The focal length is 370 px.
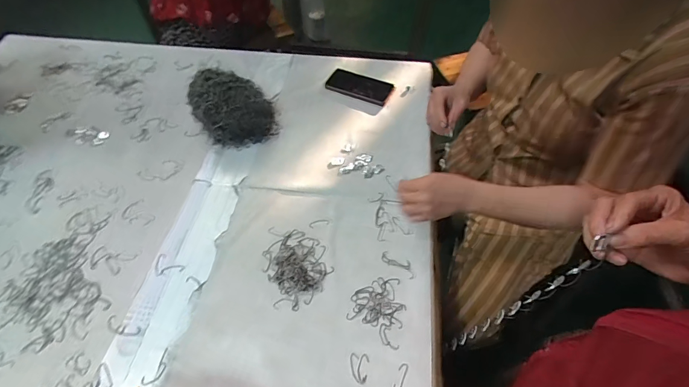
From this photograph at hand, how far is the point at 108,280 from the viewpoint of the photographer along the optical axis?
636mm

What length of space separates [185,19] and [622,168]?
1147mm

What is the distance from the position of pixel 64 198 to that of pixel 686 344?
93.9cm

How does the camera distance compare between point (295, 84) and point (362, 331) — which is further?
point (295, 84)

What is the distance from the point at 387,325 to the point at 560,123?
0.452 metres

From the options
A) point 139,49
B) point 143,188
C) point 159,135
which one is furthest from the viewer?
point 139,49

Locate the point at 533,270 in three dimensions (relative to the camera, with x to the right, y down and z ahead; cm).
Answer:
(40.1, 16.4, 78.7)

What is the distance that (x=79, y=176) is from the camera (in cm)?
77.4

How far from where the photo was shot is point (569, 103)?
61.2cm

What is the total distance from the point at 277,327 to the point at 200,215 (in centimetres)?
26.7

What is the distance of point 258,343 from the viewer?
1.897 feet

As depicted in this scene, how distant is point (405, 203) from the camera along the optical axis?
0.622m

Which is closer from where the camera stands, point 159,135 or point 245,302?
point 245,302

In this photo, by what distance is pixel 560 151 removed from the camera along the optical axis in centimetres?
66.8

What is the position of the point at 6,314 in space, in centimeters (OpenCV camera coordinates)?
(-55.6, 19.9, 60.7)

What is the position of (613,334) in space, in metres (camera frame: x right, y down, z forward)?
(0.211, 0.110, 0.289)

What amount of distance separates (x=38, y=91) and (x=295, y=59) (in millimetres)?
648

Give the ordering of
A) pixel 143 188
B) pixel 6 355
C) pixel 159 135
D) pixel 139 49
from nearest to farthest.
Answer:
pixel 6 355 → pixel 143 188 → pixel 159 135 → pixel 139 49

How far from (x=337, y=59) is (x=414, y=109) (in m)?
0.272

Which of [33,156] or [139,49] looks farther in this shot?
[139,49]

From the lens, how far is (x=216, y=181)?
2.439ft

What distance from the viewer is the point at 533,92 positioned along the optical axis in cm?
64.6

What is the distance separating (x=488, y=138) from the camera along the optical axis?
0.779 metres
